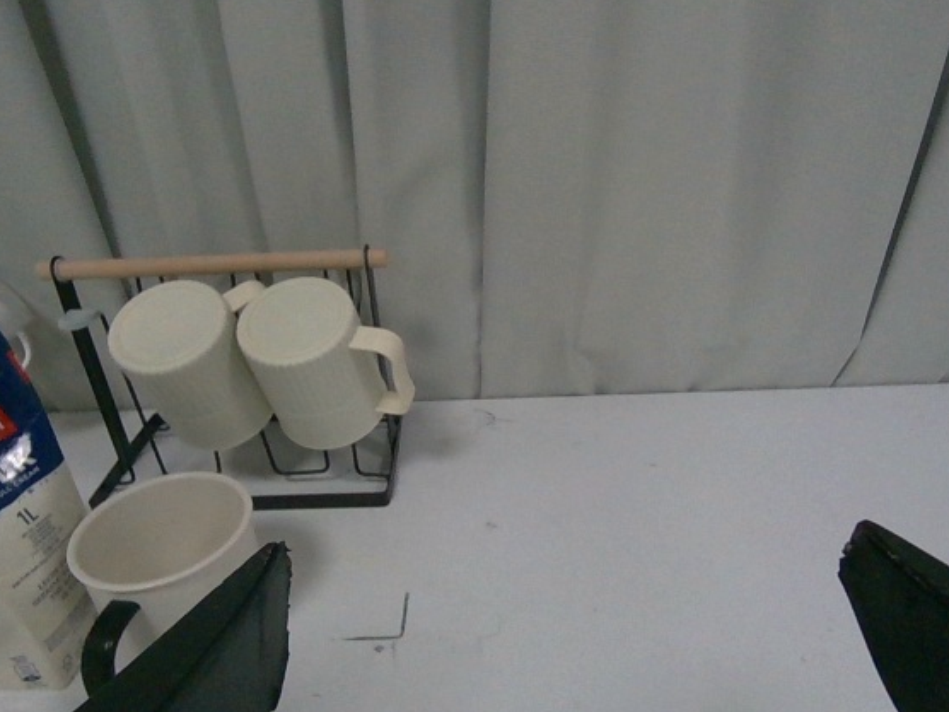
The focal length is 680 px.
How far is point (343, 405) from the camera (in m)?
0.451
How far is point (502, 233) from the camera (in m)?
0.528
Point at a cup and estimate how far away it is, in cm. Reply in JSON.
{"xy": [173, 335], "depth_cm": 41.9}
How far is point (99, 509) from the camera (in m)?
0.381
